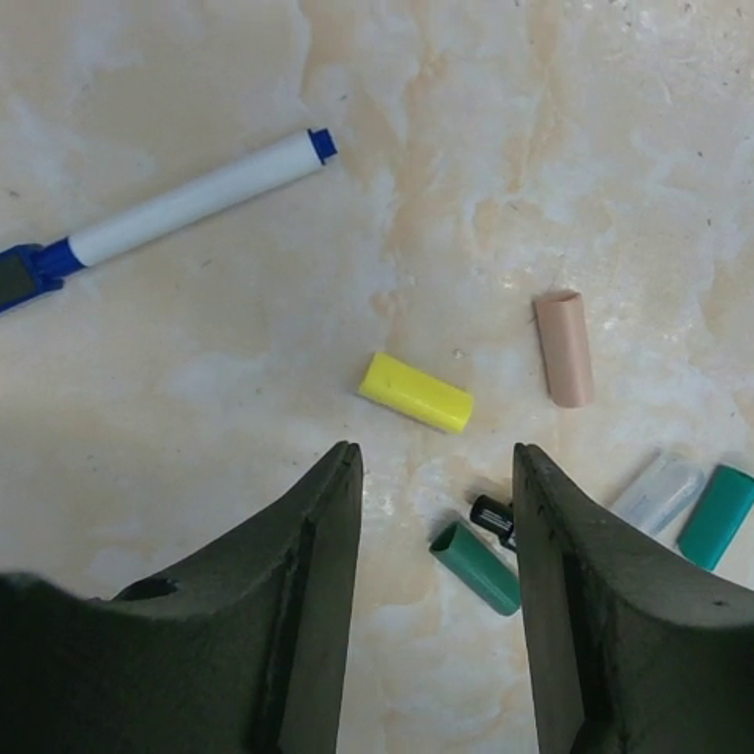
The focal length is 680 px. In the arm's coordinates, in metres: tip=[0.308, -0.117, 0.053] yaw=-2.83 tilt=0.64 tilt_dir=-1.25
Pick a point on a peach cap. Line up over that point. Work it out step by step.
Peach cap: pixel (564, 349)
Spot straight below the gripper: (437, 415)
Offset right in the picture ≈ 0.034 m
Offset up in the picture ≈ 0.018 m
Picture right, in the arm's axes = (cos(yaw), sin(yaw)) = (cos(-2.83), sin(-2.83)) = (-0.952, -0.307)
Picture up, in the arm's axes = (-sin(yaw), cos(yaw)) = (0.307, -0.952)
Move = offset right · picture right + offset up · picture up = 0.034 · (-0.952, -0.307) + 0.018 · (0.307, -0.952) = (-0.027, -0.028) m
Target = tip + move = (0.308, -0.117) + (-0.027, -0.028) = (0.281, -0.145) m
Distance to move = √((-0.027)² + (-0.028)²) = 0.039 m
Lined up to begin with (within 0.02 m)? 0.039 ≥ 0.02, so no
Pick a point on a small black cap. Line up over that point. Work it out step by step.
Small black cap: pixel (492, 516)
Spot straight below the gripper: (437, 415)
Offset right in the picture ≈ 0.015 m
Offset up in the picture ≈ -0.030 m
Picture right, in the arm's axes = (cos(yaw), sin(yaw)) = (cos(-2.83), sin(-2.83)) = (-0.952, -0.307)
Picture up, in the arm's axes = (-sin(yaw), cos(yaw)) = (0.307, -0.952)
Move = offset right · picture right + offset up · picture up = 0.015 · (-0.952, -0.307) + (-0.030) · (0.307, -0.952) = (-0.023, 0.024) m
Target = tip + move = (0.308, -0.117) + (-0.023, 0.024) = (0.285, -0.093) m
Distance to move = √((-0.023)² + 0.024²) = 0.033 m
Lined up to begin with (within 0.02 m)? 0.033 ≥ 0.02, so no
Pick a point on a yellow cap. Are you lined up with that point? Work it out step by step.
Yellow cap: pixel (417, 393)
Spot straight below the gripper: (437, 415)
Offset right in the picture ≈ -0.006 m
Offset up in the picture ≈ 0.006 m
Picture right, in the arm's axes = (cos(yaw), sin(yaw)) = (cos(-2.83), sin(-2.83)) = (-0.952, -0.307)
Picture up, in the arm's axes = (-sin(yaw), cos(yaw)) = (0.307, -0.952)
Move = offset right · picture right + offset up · picture up = -0.006 · (-0.952, -0.307) + 0.006 · (0.307, -0.952) = (0.008, -0.004) m
Target = tip + move = (0.308, -0.117) + (0.008, -0.004) = (0.316, -0.121) m
Distance to move = √(0.008² + (-0.004)²) = 0.009 m
Lined up (within 0.02 m)? 0.009 < 0.02, so yes
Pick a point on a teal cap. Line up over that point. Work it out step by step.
Teal cap: pixel (720, 516)
Spot straight below the gripper: (437, 415)
Offset right in the picture ≈ 0.083 m
Offset up in the picture ≈ -0.032 m
Picture right, in the arm's axes = (cos(yaw), sin(yaw)) = (cos(-2.83), sin(-2.83)) = (-0.952, -0.307)
Picture up, in the arm's axes = (-sin(yaw), cos(yaw)) = (0.307, -0.952)
Move = offset right · picture right + offset up · picture up = 0.083 · (-0.952, -0.307) + (-0.032) · (0.307, -0.952) = (-0.089, 0.005) m
Target = tip + move = (0.308, -0.117) + (-0.089, 0.005) = (0.219, -0.112) m
Distance to move = √((-0.089)² + 0.005²) = 0.089 m
Lined up to begin with (within 0.02 m)? 0.089 ≥ 0.02, so no
